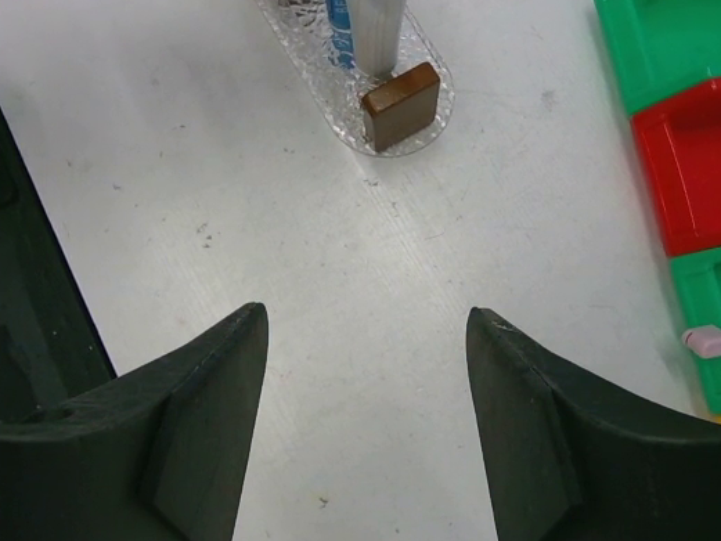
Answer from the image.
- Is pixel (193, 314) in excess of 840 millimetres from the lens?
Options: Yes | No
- No
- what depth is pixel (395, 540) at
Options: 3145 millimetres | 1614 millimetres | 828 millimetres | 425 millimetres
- 425 millimetres
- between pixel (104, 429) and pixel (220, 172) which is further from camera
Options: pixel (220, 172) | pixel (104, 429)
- pixel (220, 172)
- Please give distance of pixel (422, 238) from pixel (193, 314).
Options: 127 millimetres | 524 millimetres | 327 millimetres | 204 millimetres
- 204 millimetres
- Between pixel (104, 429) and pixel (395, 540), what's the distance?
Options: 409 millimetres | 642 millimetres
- 409 millimetres
